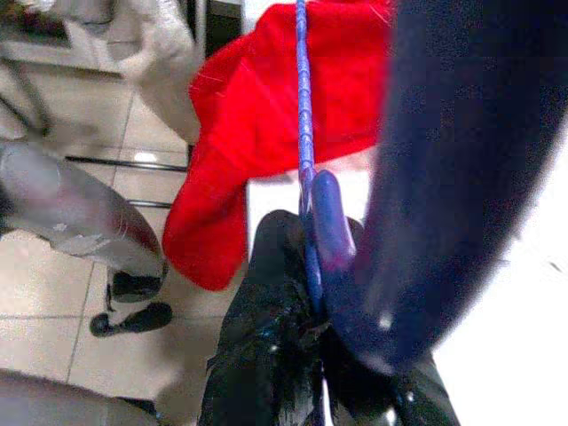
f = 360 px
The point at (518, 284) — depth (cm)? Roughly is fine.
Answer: That's 29 cm.
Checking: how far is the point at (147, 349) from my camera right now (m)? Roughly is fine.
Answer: The depth is 0.83 m.
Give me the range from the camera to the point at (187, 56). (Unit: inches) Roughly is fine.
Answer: Around 22 in.
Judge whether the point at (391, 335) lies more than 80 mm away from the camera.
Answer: No.
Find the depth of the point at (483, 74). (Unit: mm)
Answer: The camera is 43 mm from the point at (483, 74).
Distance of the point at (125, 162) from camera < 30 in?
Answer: No.
